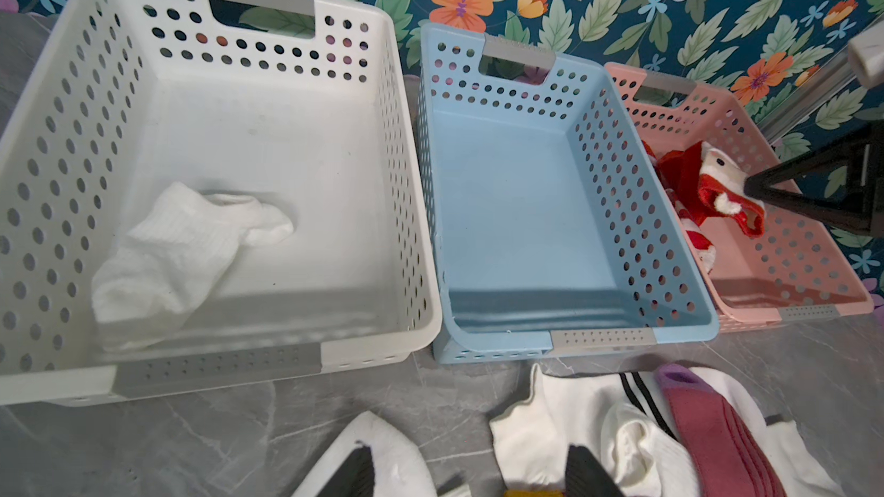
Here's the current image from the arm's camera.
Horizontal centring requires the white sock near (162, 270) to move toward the right.
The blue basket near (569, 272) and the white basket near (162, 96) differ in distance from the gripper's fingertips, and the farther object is the white basket.
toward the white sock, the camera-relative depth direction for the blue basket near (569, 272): closer
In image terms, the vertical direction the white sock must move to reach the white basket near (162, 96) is up.
